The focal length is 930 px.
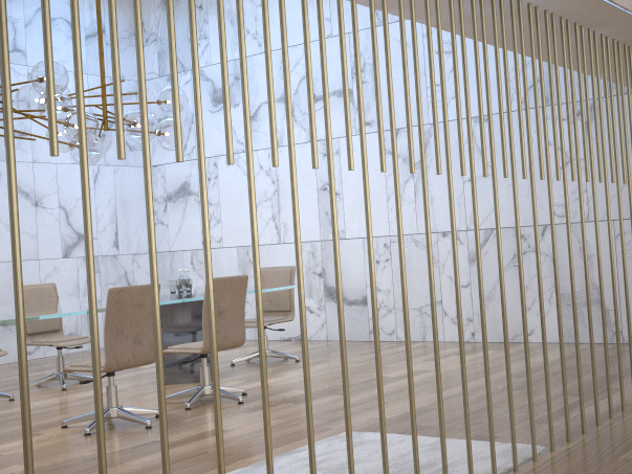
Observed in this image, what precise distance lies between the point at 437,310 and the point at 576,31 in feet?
17.6

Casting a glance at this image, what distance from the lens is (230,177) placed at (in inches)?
490

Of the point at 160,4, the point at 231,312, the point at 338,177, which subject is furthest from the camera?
the point at 160,4

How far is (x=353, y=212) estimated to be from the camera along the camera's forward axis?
446 inches

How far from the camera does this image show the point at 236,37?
12.3m

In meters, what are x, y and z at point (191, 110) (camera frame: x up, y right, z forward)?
(1.76, -1.73, 12.83)

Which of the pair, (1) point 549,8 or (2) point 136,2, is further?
(1) point 549,8

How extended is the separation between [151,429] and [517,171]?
17.7ft

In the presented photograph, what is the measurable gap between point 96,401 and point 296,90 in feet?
31.3

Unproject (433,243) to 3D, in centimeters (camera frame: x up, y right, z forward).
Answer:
(-7, 134, 1071)

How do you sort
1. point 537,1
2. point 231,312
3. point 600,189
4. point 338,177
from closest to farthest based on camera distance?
point 537,1
point 231,312
point 600,189
point 338,177

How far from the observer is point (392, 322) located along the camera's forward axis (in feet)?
36.3

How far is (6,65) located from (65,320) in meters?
10.1

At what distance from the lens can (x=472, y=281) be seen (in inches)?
411

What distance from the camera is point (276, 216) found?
1202 cm

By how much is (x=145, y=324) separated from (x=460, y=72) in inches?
213

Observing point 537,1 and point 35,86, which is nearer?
point 537,1

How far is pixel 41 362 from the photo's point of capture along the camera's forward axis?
439 inches

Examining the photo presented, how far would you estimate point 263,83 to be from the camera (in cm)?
1207

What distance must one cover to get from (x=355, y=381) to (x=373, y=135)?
13.0 feet

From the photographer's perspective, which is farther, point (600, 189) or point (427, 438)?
point (600, 189)

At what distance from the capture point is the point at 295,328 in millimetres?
11901

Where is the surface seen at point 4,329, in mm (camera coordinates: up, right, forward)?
(-1130, -3815, 11255)
